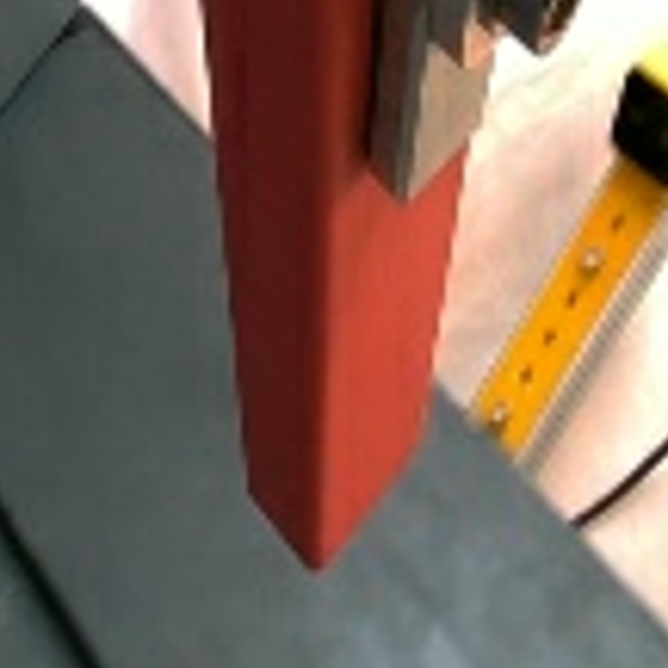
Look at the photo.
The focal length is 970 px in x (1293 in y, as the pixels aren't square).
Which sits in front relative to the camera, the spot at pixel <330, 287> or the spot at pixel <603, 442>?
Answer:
The spot at pixel <330, 287>
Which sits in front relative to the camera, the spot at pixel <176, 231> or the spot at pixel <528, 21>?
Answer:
The spot at pixel <528, 21>
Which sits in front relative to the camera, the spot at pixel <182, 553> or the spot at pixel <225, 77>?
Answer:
The spot at pixel <225, 77>
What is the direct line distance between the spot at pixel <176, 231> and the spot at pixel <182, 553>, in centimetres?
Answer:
Approximately 16 centimetres
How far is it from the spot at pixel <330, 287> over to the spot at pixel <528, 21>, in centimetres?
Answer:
Approximately 5 centimetres
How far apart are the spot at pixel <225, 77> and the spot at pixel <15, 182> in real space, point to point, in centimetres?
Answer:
Approximately 44 centimetres
